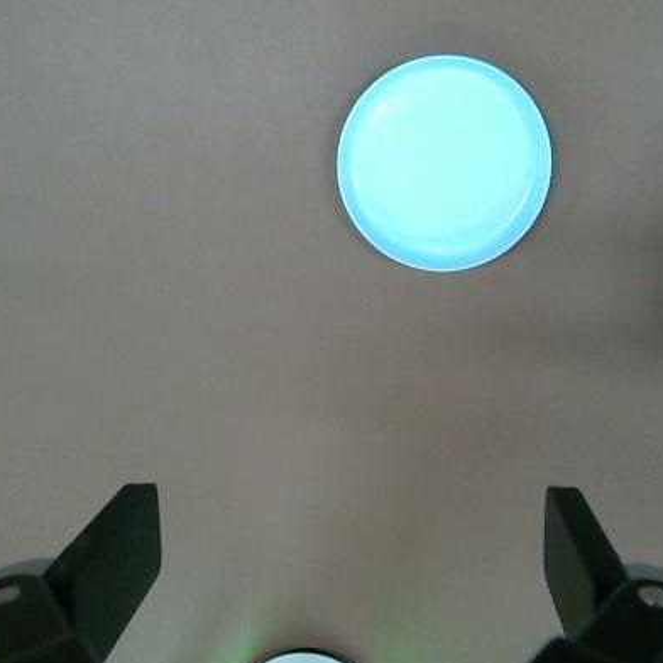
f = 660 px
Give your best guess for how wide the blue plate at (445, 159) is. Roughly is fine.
18 centimeters
